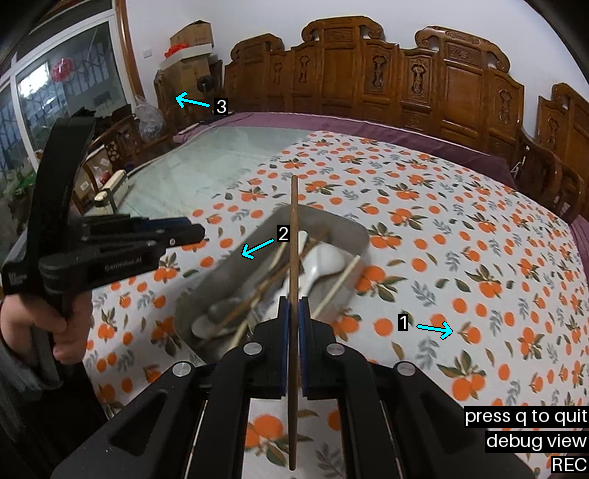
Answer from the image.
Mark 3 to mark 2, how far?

approx. 76.1 inches

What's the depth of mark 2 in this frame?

approx. 10.0 inches

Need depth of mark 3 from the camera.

approx. 55.5 inches

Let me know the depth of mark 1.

approx. 7.6 inches

